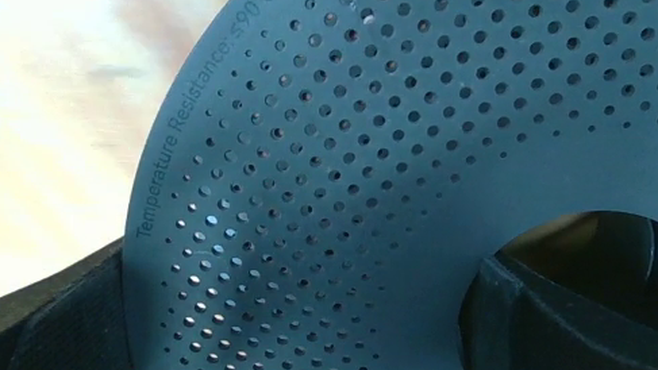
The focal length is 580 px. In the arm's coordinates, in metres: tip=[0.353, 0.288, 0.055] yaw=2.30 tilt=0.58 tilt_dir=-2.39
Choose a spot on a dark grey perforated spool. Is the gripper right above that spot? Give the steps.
Dark grey perforated spool: at (558, 33)
Where the gripper would land: (305, 244)
Gap right in the picture ≈ 0.046 m
Gap up in the picture ≈ 0.055 m
Picture right, in the arm's axes = (cos(yaw), sin(yaw)) = (cos(2.30), sin(2.30)) = (-0.666, 0.746)
Picture up, in the arm's axes = (-sin(yaw), cos(yaw)) = (-0.746, -0.666)
Move = gap right * picture right + gap up * picture up = 0.046 * (-0.666, 0.746) + 0.055 * (-0.746, -0.666) = (-0.072, -0.002) m
Target = tip + move = (0.353, 0.288) + (-0.072, -0.002) = (0.281, 0.286) m
Length of the move = sqrt((-0.072)^2 + (-0.002)^2) = 0.072 m
Lined up (within 0.02 m)? 0.072 >= 0.02, so no
